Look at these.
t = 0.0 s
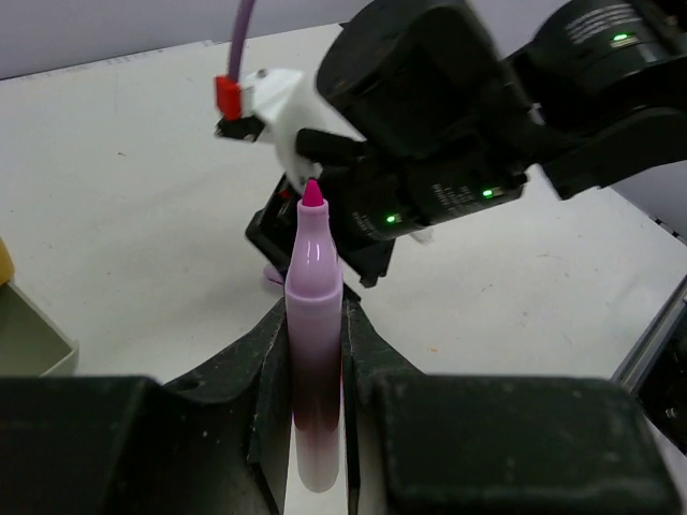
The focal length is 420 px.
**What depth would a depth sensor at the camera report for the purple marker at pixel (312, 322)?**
10.5 centimetres

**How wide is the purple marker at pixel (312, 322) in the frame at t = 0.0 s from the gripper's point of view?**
1.4 centimetres

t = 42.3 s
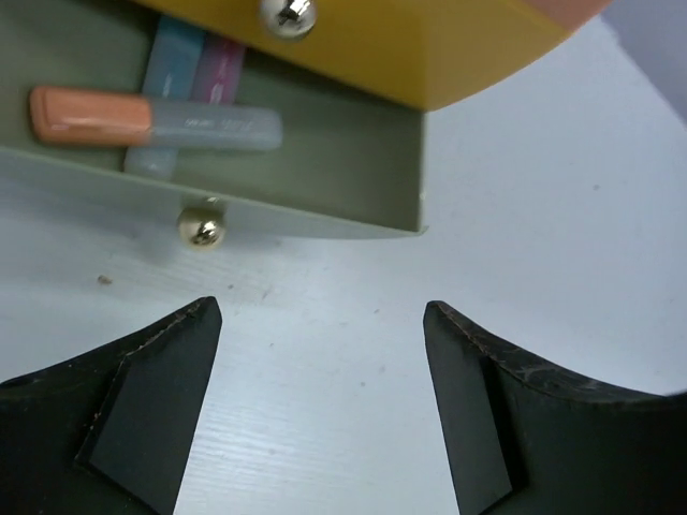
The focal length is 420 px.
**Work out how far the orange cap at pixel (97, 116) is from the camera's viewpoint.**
18.8 centimetres

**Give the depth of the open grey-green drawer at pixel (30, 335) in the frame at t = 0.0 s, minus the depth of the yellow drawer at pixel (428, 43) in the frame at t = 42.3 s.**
10.5 centimetres

